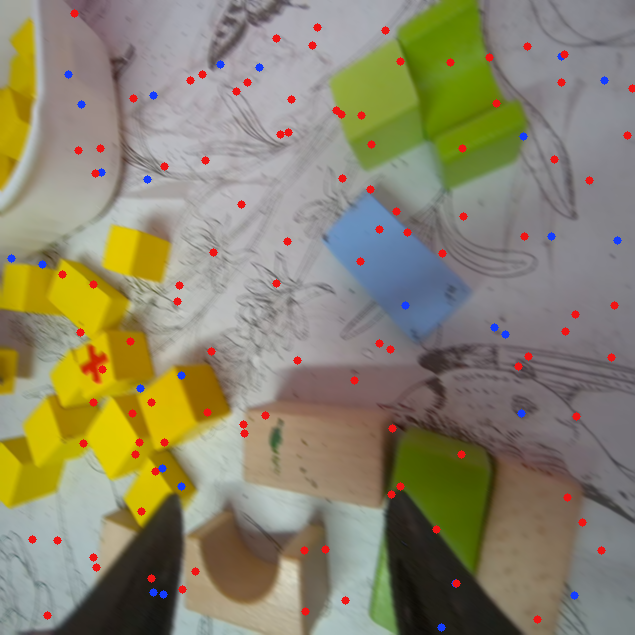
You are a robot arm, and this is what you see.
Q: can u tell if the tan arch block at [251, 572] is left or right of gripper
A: left
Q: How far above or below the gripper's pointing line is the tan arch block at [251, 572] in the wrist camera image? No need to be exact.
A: down by 4 in
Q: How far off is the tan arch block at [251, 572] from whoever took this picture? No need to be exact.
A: approx. 7 in
